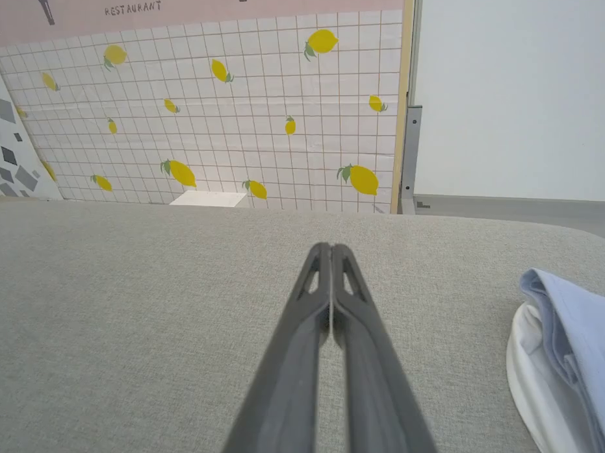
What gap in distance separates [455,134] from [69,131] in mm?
1154

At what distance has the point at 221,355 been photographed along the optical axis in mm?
245

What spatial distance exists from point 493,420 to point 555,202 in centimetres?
96.4

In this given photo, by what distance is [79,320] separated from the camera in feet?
0.936

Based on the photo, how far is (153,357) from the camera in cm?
24.8

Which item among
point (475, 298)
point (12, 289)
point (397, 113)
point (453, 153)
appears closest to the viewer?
point (475, 298)

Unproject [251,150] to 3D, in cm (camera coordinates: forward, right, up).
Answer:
(87.4, -13.9, 20.6)

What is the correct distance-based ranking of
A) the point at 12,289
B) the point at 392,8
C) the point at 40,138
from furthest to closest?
the point at 40,138, the point at 392,8, the point at 12,289

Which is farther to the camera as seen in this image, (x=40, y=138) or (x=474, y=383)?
(x=40, y=138)

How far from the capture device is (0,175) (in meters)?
1.188

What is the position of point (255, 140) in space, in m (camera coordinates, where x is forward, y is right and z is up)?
(0.853, -0.124, 0.229)

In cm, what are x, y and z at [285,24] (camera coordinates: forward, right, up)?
(68.9, -3.7, 44.0)

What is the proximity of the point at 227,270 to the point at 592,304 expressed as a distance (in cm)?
29.9

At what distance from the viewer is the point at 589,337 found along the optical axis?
0.184 meters

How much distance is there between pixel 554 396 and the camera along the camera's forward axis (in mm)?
203

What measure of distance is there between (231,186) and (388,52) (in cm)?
54.8

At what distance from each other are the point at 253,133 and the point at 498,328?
73.6 cm

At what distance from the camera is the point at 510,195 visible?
0.926 m

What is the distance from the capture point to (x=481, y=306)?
272mm

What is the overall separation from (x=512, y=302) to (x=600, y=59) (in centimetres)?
82.4

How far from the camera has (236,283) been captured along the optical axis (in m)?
0.310

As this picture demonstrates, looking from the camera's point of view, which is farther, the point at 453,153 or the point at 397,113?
the point at 453,153

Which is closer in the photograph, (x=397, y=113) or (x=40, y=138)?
(x=397, y=113)
